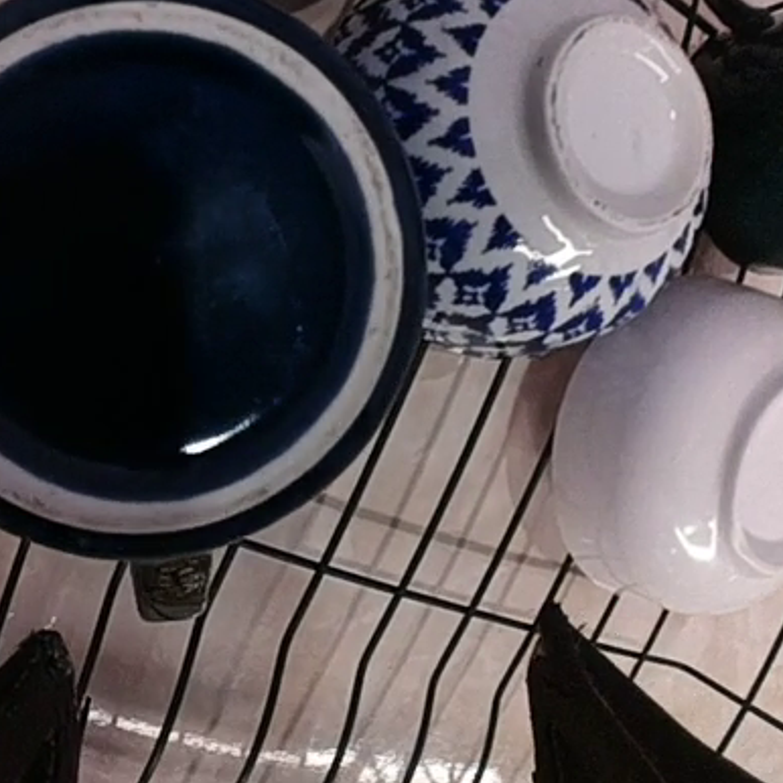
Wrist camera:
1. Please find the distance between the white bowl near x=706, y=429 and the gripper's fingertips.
My estimate: 12.8 centimeters.
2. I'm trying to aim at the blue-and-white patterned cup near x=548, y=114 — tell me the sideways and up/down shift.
Go 5.1 centimeters to the right and 6.3 centimeters up.
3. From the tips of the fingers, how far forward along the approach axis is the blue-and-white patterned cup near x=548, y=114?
Looks like 7.6 centimeters.
